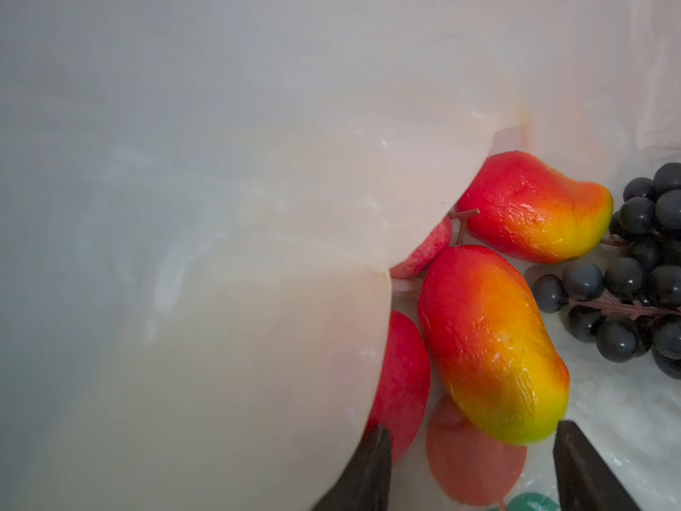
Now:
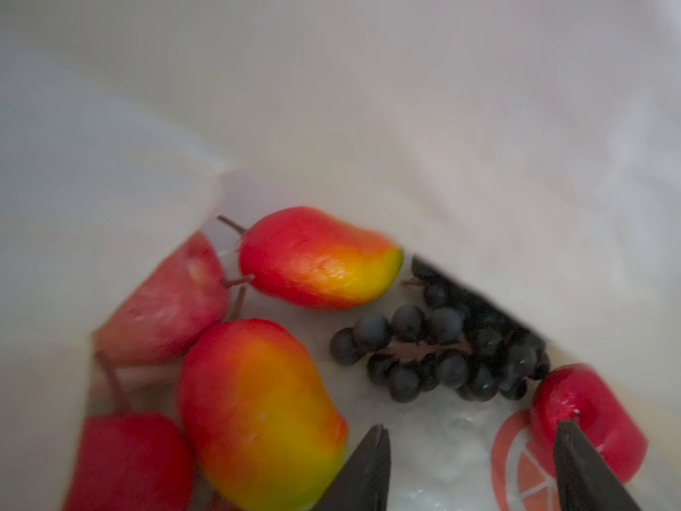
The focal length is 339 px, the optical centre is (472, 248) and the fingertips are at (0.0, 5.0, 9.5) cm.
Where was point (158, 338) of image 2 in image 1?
[411, 258]
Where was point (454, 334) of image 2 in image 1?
out of view
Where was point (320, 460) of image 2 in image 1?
[554, 399]
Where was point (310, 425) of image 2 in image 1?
[544, 360]
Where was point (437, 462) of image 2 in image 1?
[640, 435]
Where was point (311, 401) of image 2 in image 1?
[541, 336]
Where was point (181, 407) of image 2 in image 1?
[423, 315]
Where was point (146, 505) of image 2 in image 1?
[401, 392]
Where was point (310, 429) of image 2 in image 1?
[545, 364]
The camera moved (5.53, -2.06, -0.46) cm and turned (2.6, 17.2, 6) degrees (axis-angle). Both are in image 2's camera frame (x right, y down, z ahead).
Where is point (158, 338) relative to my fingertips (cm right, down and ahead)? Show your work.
Same point in image 1: (411, 258)
Lens distortion: small
Without the rotation = (411, 258) rotated by (-2.6, -17.2, -6) degrees = (299, 288)
Disparity in x = 299 − 158 = 141 px
Pixels from centre = 299 − 472 = -173 px
Depth = (focal length × move right − pixels from centre × move ahead) ÷ disparity = (339 × 5.53 − (-173) × (-0.46)) ÷ 141 = (1874.67 − 79.58) ÷ 141 = 1795.09 ÷ 141 = 12.7 cm
Right of the camera ≈ -11.8 cm
Down from the camera ≈ 3.1 cm
Offset = (right, down, depth) − fingertips = (-11.8, 3.1, 12.7) − (0.0, 5.0, 9.5) = (-11.8, -1.9, 3.2) cm
Would closing now pinch that exact spot? no
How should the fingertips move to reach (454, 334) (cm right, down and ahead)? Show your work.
Same point in image 1: out of view, so can't triangulate
Depth ≈ 17.1 cm
Right of the camera ≈ -0.9 cm
Down from the camera ≈ 4.1 cm
Offset = (right, down, depth) − fingertips = (-0.9, 4.1, 17.1) − (0.0, 5.0, 9.5) = (-0.9, -0.9, 7.6) cm
Would closing now pinch that exact spot? no
